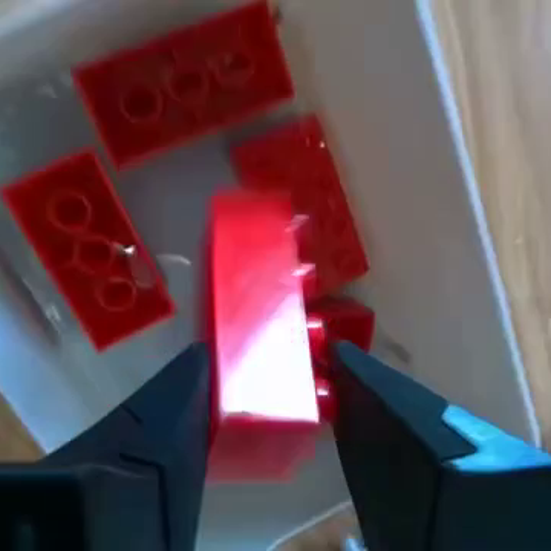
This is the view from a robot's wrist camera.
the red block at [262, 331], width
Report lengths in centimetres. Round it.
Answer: roughly 2cm
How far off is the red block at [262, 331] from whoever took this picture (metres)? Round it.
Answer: roughly 0.10m
